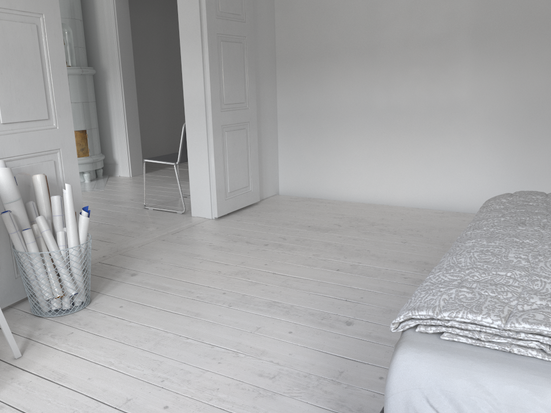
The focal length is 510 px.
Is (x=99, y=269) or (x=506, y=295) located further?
(x=99, y=269)

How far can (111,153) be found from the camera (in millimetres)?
6497

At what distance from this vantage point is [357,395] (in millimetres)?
1834

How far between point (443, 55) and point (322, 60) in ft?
3.54

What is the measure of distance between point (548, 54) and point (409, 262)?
200 centimetres

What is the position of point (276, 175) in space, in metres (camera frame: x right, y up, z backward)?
(0.01, 0.31, -5.15)

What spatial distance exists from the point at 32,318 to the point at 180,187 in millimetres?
2104

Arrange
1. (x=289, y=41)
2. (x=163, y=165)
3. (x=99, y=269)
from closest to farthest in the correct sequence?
1. (x=99, y=269)
2. (x=289, y=41)
3. (x=163, y=165)

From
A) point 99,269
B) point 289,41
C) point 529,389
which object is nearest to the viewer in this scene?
point 529,389

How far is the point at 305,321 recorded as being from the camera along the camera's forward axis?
242 centimetres

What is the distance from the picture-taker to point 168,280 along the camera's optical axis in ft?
9.73

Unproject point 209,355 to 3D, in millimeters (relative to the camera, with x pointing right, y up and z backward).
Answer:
(-276, -621, -2130)

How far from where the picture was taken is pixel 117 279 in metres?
3.00

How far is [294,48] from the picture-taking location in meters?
4.81

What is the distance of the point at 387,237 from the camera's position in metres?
3.66

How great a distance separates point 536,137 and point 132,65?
4587mm

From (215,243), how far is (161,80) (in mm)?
4958

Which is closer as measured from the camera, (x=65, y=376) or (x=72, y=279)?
(x=65, y=376)

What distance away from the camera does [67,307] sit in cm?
257

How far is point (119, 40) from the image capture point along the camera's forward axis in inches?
239

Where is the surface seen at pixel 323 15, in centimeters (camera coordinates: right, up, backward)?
(43, 171, -460)

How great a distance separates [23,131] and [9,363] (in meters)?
1.18

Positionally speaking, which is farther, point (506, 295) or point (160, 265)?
point (160, 265)
